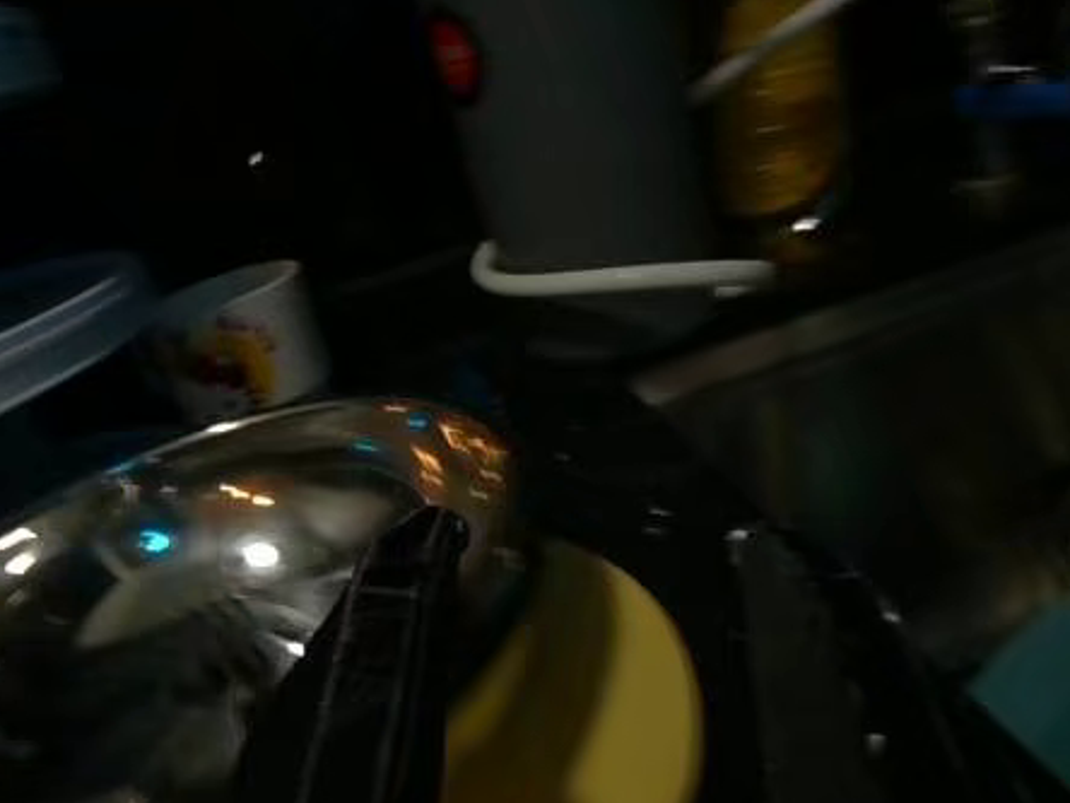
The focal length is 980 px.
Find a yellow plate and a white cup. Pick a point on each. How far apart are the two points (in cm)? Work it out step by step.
Yellow plate: at (577, 743), depth ≈ 23.2 cm
White cup: at (239, 348), depth ≈ 48.4 cm
Offset across the image ≈ 19.1 cm
Depth offset = 48.4 - 23.2 = 25.2 cm
Straight-line distance = sqrt(offset across the image^2 + depth offset^2) = sqrt(19.1^2 + 25.2^2) = 31.6 cm
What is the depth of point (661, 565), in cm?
32.3
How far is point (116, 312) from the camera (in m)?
0.401
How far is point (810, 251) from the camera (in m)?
0.572
